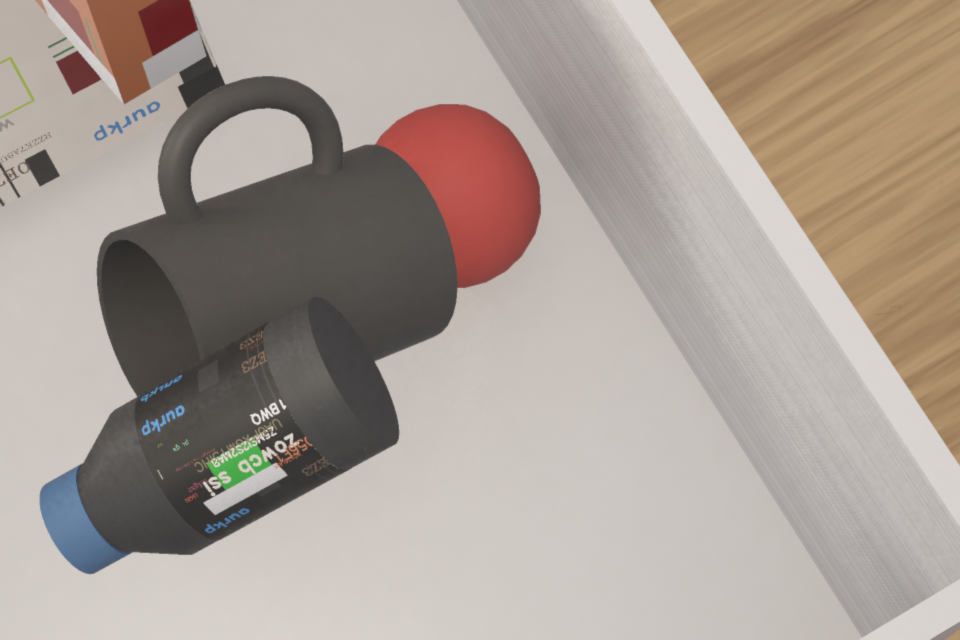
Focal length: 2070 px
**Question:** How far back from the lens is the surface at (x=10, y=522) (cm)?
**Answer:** 71.5 cm, roughly.

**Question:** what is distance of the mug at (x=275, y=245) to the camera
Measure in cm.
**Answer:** Depth: 62.6 cm.

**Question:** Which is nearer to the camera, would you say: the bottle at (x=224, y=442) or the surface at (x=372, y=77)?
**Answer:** Looks like the bottle at (x=224, y=442).

